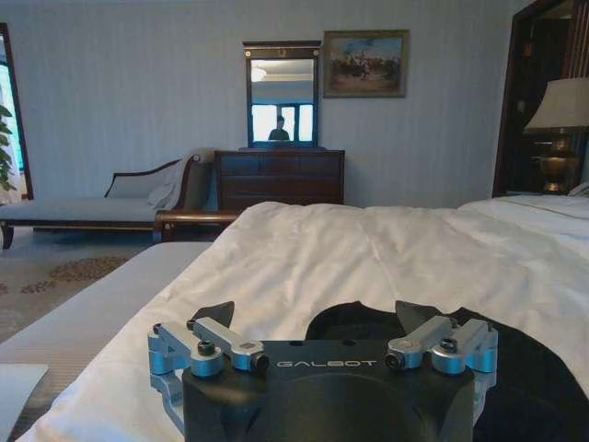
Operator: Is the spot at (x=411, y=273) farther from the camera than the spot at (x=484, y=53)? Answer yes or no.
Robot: no
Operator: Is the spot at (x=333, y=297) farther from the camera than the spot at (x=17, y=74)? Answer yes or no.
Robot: no
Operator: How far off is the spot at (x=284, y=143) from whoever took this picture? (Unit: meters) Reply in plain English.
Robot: Somewhere near 3.64 meters.
